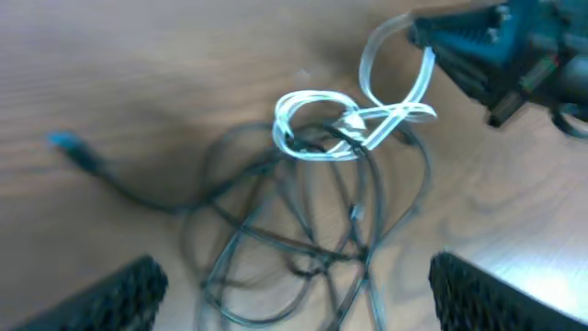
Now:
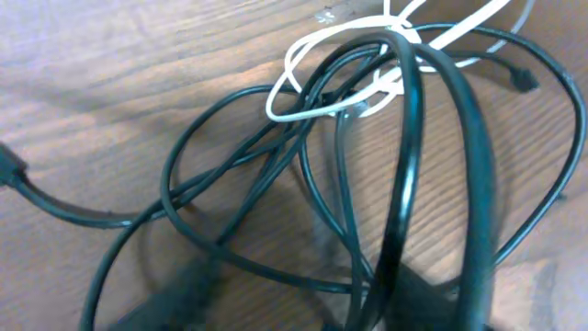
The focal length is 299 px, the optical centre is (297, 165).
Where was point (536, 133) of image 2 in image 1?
[411, 173]
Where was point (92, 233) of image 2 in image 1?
[156, 212]
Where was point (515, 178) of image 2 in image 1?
[396, 199]
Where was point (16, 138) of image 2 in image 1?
[92, 140]
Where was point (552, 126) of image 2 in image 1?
[420, 170]
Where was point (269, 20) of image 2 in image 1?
[264, 71]
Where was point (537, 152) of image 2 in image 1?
[410, 184]
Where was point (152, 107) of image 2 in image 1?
[187, 128]
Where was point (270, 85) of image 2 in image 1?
[265, 123]
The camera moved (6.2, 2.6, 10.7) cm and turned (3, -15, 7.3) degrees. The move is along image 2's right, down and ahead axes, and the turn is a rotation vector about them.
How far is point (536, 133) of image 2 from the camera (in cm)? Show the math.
In image 1: (411, 173)
Lens distortion: small
Without the rotation = (411, 173) rotated by (-3, 15, -7.3) degrees = (514, 169)
Parallax in y = 169 - 133 = 36 px
Pixels from centre = 169 - 165 = 4 px
Depth = (focal length × move down - pixels from centre × move ahead) / parallax = (299 × 2.6 - 4 × 10.7) / 36 = (777.4 - 42.8) / 36 = 734.6 / 36 = 20.4 cm
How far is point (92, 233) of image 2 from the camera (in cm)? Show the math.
In image 1: (156, 212)
Lens distortion: small
Without the rotation = (156, 212) rotated by (-3, 15, -7.3) degrees = (249, 235)
Parallax in x = 249 - 92 = 157 px
Pixels from centre = 249 - 297 = -48 px
Depth = (focal length × move right - pixels from centre × move ahead) / parallax = (299 × 6.2 - (-48) × 10.7) / 157 = (1853.8 - (-513.6)) / 157 = 2367.4 / 157 = 15.1 cm
